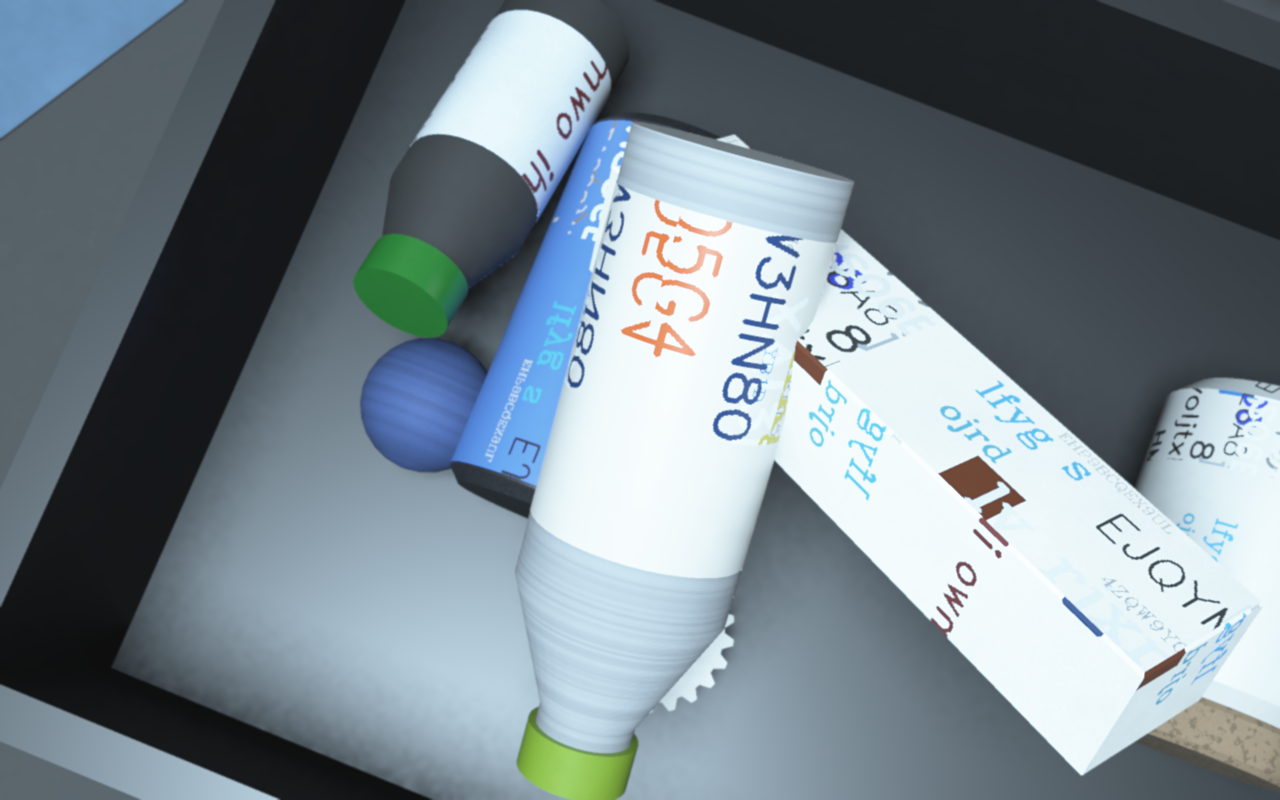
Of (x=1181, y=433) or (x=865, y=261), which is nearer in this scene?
(x=865, y=261)

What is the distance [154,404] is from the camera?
0.478 m

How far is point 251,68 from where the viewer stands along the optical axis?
1.474ft

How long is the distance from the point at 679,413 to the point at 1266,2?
31.1cm

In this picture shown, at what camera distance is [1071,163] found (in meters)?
0.564

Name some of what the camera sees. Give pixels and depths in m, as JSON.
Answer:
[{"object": "box", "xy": [999, 519], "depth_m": 0.368}, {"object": "ball", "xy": [421, 402], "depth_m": 0.506}]

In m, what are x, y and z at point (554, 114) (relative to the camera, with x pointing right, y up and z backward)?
(-0.025, 0.084, -0.492)

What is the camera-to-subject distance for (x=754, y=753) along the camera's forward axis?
1.750 feet

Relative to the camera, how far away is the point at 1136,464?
54.9 centimetres

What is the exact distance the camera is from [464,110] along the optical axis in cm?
48.3

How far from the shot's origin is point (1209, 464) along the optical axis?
48.5cm

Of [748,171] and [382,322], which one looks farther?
[382,322]

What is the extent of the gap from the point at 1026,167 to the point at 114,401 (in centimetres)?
30.6

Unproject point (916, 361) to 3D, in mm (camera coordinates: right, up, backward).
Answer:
(67, 9, -404)

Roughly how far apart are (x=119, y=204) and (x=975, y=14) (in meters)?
0.288

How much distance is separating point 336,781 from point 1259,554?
0.895ft

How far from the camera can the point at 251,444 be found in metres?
0.547
